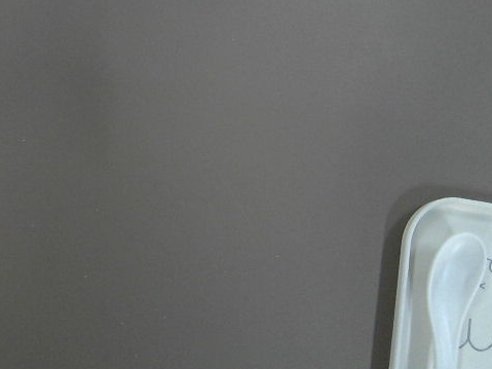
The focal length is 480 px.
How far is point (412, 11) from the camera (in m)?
0.338
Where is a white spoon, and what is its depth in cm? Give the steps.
Location: (459, 263)
Endpoints: (433, 362), (466, 233)
Size in the image = sqrt((466 - 433)**2 + (362 - 233)**2) = 133 px
Real size ~ 8.4 cm
Distance from the camera = focal length * real size / size in the image = 480 * 8.4 / 133 = 30.3 cm
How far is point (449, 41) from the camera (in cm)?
34.0
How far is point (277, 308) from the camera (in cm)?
30.5
